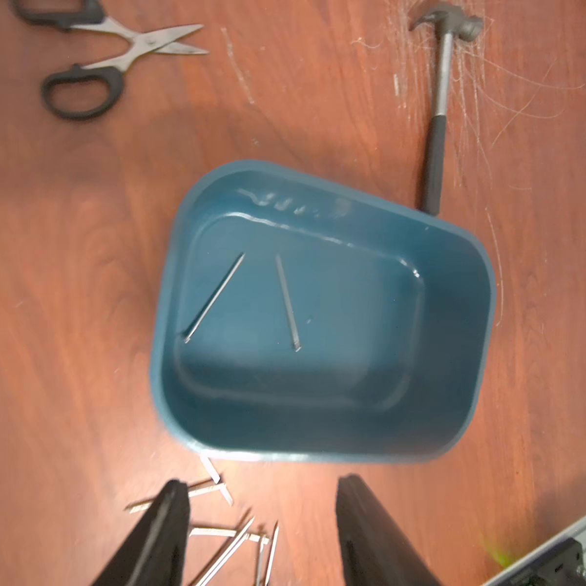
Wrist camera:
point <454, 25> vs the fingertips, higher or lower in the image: higher
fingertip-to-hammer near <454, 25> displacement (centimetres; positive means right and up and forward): (16.3, 15.6, 29.3)
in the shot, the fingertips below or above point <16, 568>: above
